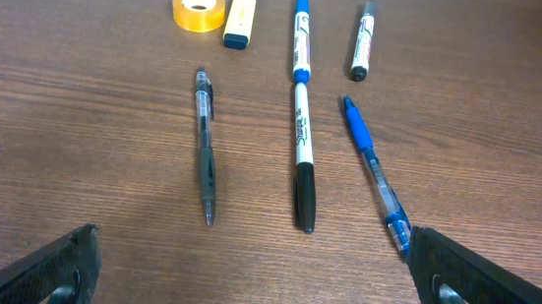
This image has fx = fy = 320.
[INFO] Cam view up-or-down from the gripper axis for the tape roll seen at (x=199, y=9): Up
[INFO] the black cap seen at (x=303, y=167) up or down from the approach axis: Down
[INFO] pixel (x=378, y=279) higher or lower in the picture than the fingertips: Lower
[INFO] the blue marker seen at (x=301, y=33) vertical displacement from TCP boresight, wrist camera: Up 2.2 centimetres
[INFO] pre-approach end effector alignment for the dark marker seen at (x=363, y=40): Right 10.8 centimetres, up 1.4 centimetres
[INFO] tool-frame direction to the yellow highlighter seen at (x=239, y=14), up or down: Up
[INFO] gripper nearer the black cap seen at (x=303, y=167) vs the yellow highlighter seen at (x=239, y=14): The black cap
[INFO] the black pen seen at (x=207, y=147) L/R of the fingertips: Left
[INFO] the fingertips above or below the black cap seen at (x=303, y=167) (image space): Below
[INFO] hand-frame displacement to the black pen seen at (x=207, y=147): Left 3.8 centimetres, down 4.2 centimetres, forward 13.9 centimetres
